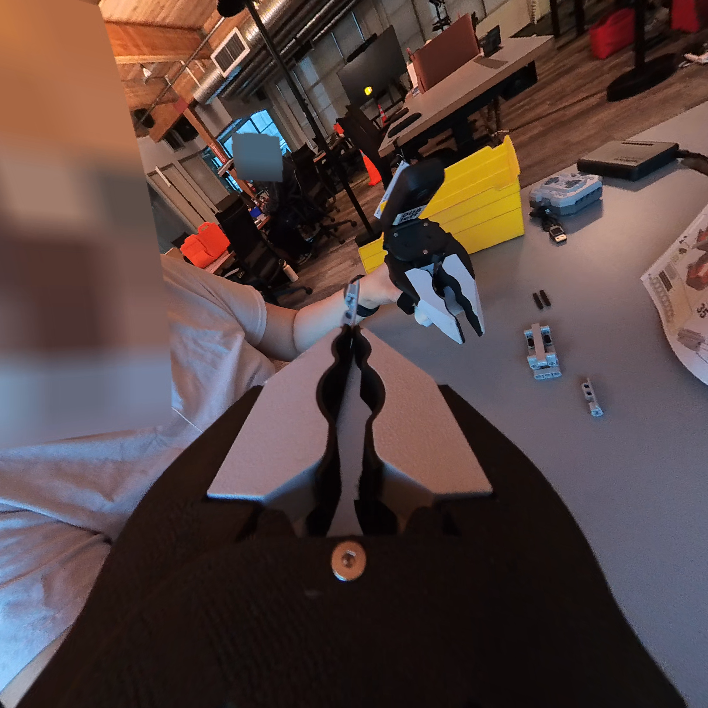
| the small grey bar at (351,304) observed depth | 16.9 centimeters |
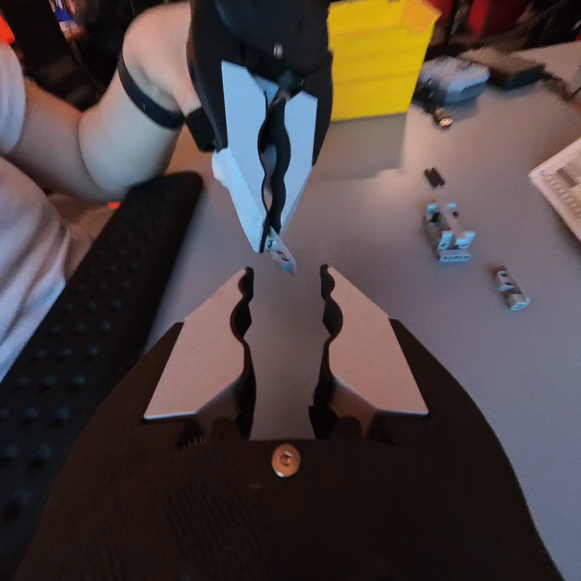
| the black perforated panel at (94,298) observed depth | 21.6 centimeters |
